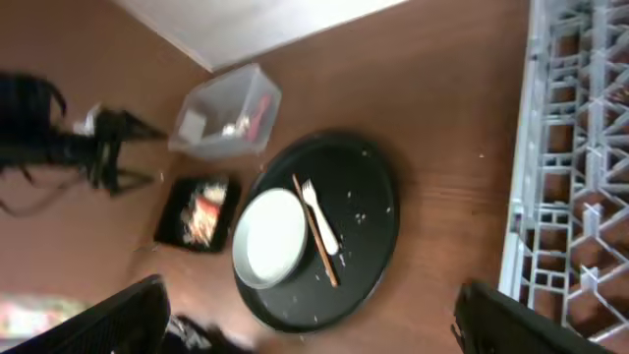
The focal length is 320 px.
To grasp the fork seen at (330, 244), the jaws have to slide right.
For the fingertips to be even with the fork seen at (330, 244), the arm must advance 36.3cm.
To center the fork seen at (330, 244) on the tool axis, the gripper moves 2.9cm to the right and 25.1cm down.
